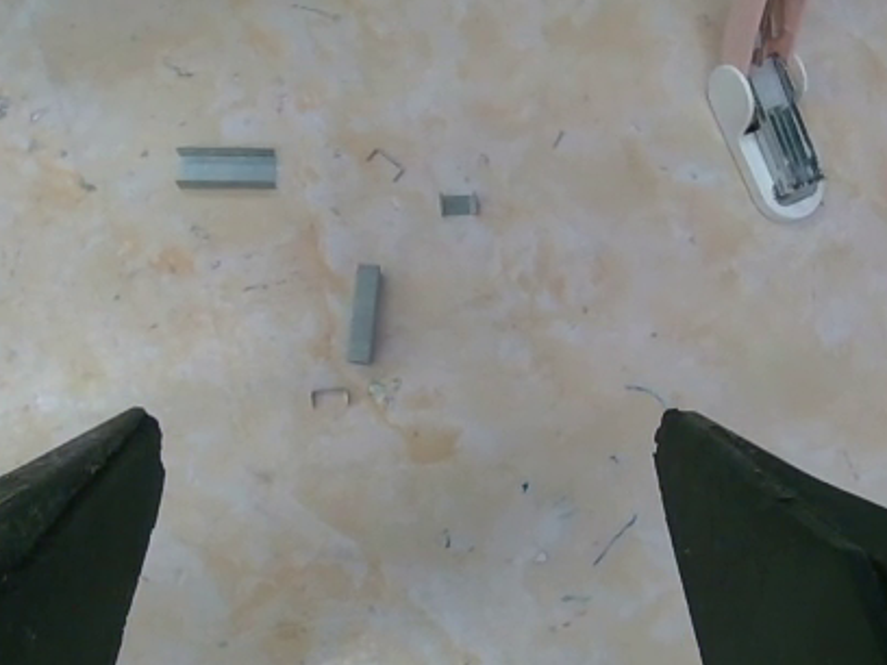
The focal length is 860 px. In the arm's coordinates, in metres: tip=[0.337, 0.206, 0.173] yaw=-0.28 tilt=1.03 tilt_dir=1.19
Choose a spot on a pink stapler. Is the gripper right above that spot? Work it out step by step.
Pink stapler: pixel (757, 85)
Where the gripper would land: (347, 438)
Error right in the picture ≈ 0.149 m
Error up in the picture ≈ 0.133 m
Picture right, in the arm's axes = (cos(yaw), sin(yaw)) = (cos(-0.28), sin(-0.28)) = (0.961, -0.276)
Picture up, in the arm's axes = (-sin(yaw), cos(yaw)) = (0.276, 0.961)
Move = error right · picture right + error up · picture up = 0.149 · (0.961, -0.276) + 0.133 · (0.276, 0.961) = (0.180, 0.087) m
Target = tip + move = (0.337, 0.206) + (0.180, 0.087) = (0.517, 0.293) m
Distance to move = √(0.180² + 0.087²) = 0.200 m
Lined up (within 0.02 m)? 0.200 ≥ 0.02, so no
